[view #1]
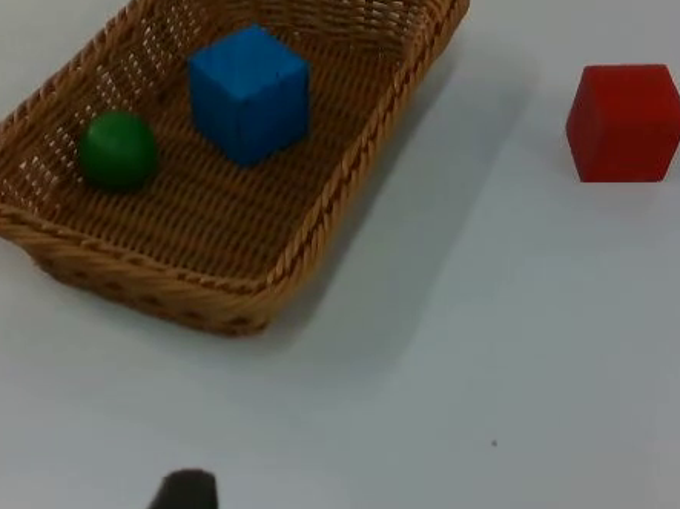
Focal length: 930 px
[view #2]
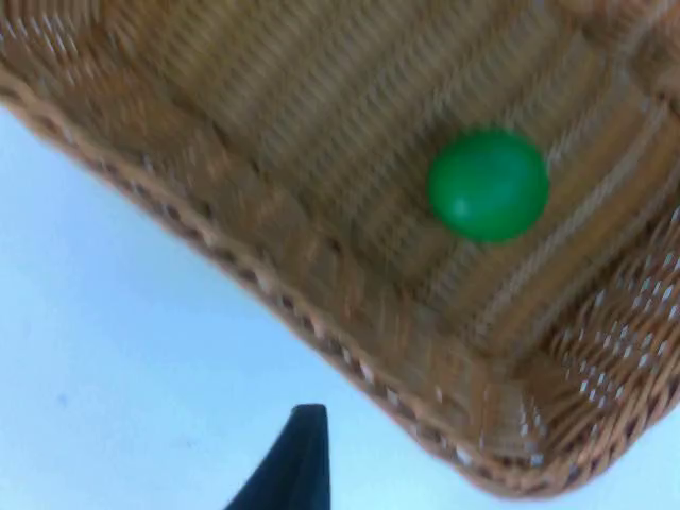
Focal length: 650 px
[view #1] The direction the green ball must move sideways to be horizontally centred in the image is right.
